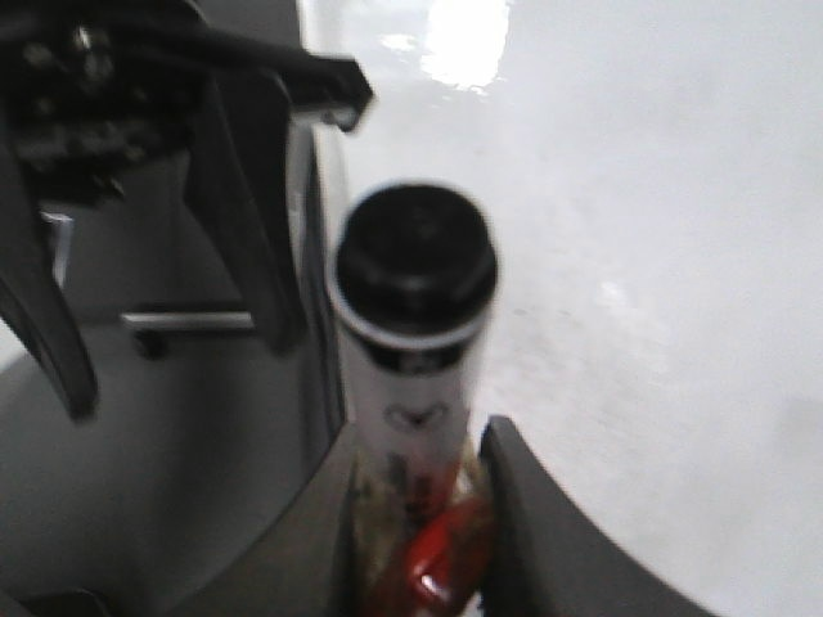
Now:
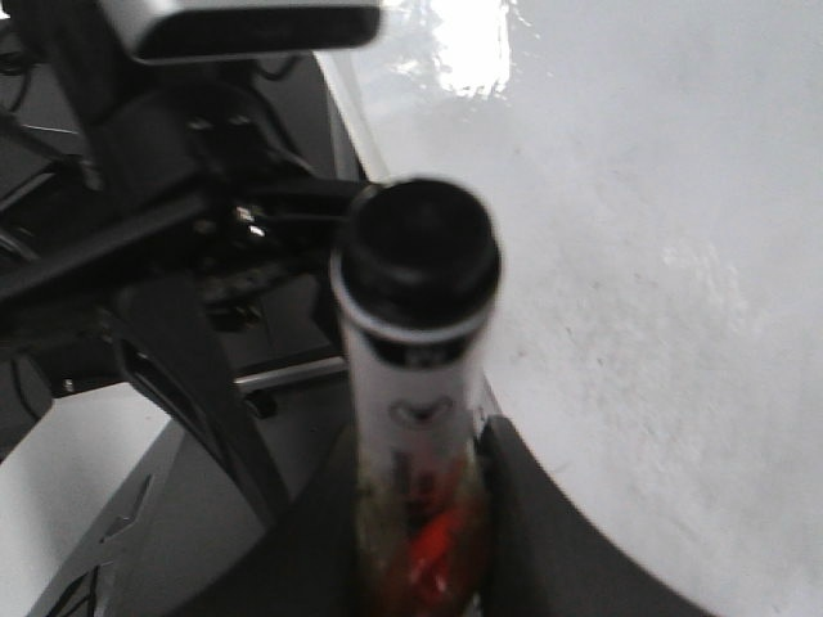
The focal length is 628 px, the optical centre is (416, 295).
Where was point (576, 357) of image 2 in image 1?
[493, 388]
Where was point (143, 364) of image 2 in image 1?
moved
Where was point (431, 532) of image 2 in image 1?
moved
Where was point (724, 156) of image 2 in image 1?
[695, 210]
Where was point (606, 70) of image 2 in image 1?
[593, 90]
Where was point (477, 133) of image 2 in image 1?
[445, 124]
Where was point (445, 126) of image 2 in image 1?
[414, 109]
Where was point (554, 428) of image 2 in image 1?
hidden
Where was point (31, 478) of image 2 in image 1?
out of view
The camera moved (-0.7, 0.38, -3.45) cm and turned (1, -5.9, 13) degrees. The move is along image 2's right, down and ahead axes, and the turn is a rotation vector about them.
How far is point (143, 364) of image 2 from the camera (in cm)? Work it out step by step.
In image 1: it moved, so can't triangulate
Depth ~ 18.1 cm
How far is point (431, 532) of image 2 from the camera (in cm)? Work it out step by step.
In image 1: it moved, so can't triangulate
Depth ~ 9.2 cm
